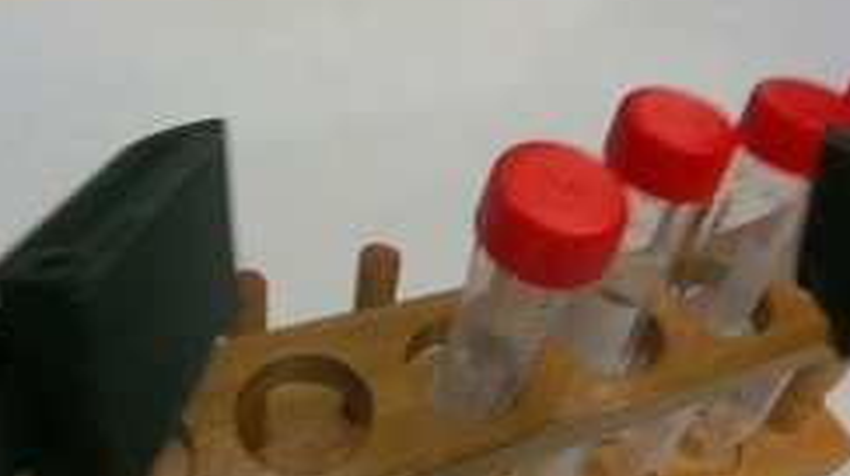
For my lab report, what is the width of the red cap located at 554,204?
It's about 1.7 centimetres across.
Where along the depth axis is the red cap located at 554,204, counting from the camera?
It's 9.3 centimetres away.
